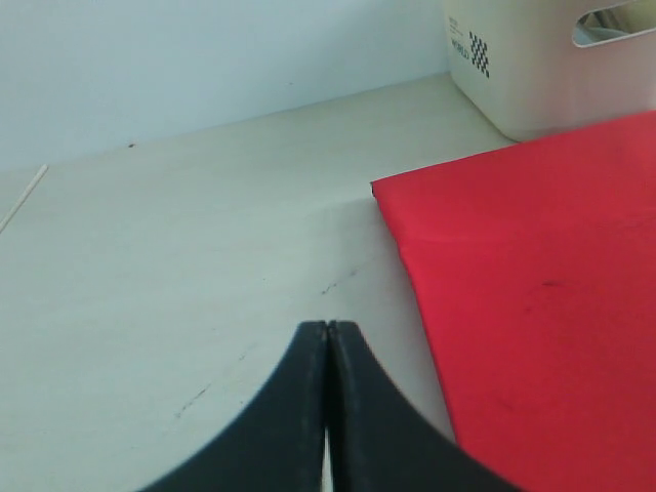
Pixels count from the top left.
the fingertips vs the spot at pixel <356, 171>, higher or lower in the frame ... lower
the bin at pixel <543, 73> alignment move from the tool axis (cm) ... right 18.0 and up 4.1
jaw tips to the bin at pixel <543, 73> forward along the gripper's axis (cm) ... 34.1
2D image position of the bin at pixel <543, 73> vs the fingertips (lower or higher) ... higher
